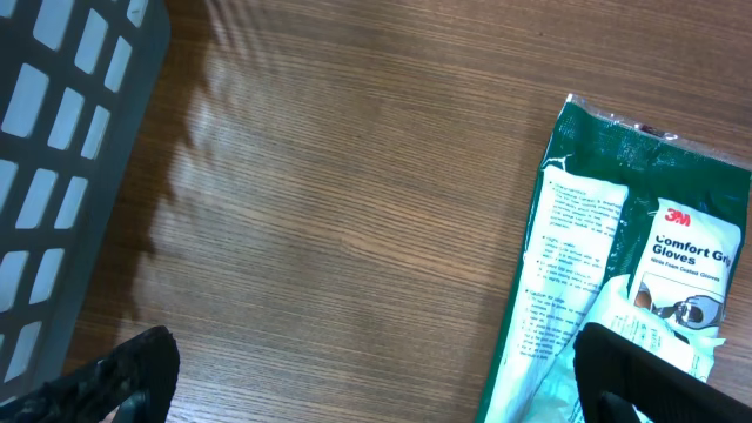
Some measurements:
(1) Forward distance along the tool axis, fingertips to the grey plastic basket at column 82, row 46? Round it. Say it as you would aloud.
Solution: Four inches.
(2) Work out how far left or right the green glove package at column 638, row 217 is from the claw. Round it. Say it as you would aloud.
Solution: Right: six inches.
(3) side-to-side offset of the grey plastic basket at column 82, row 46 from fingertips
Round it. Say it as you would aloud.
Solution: Left: five inches.
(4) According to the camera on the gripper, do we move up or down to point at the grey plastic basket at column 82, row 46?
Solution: Up.
